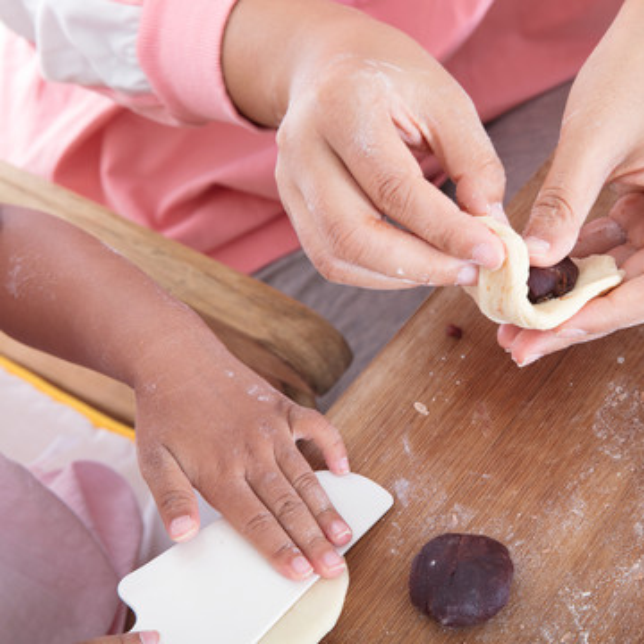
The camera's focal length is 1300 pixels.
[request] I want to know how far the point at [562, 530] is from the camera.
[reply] About 58.2 cm
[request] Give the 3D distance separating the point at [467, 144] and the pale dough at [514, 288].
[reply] About 6.9 cm
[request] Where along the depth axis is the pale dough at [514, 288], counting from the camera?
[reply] About 53.7 cm
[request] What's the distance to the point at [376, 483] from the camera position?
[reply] About 59.7 cm
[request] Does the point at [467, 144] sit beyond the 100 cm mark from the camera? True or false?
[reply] False
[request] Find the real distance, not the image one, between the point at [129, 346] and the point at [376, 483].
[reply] About 13.3 cm
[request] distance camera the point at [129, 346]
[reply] About 60.8 cm
